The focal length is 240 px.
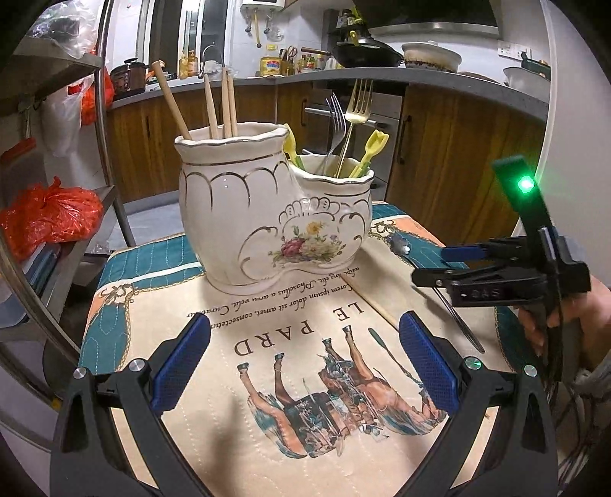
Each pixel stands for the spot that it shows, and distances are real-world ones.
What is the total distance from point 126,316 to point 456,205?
64.5 cm

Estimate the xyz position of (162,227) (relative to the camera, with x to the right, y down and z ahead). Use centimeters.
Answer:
(-82.1, -13.9, 120.0)

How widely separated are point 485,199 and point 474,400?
52.8 centimetres

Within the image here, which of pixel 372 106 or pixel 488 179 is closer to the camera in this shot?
pixel 488 179

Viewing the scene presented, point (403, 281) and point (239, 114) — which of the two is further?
point (239, 114)

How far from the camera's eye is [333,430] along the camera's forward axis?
0.112m

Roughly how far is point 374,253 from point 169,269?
0.737 feet

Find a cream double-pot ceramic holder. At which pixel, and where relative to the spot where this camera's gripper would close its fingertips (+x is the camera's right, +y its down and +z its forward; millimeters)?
(267, 222), offset (-23, -54, 27)

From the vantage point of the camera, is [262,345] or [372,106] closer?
[262,345]

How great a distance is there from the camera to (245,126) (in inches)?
7.04

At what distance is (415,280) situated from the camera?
21.1 centimetres

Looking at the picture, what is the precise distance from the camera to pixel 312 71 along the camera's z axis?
1.376 meters

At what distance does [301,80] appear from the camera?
926mm

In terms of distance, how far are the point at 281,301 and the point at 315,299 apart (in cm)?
3.0

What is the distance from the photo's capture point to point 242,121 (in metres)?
1.311

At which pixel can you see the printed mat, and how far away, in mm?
(267, 344), 163 mm

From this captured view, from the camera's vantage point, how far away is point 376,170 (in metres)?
0.720

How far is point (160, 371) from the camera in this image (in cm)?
6.3

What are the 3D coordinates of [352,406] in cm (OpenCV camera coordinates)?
(3.3, 10.1, 12.7)

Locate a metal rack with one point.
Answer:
(103, 115)
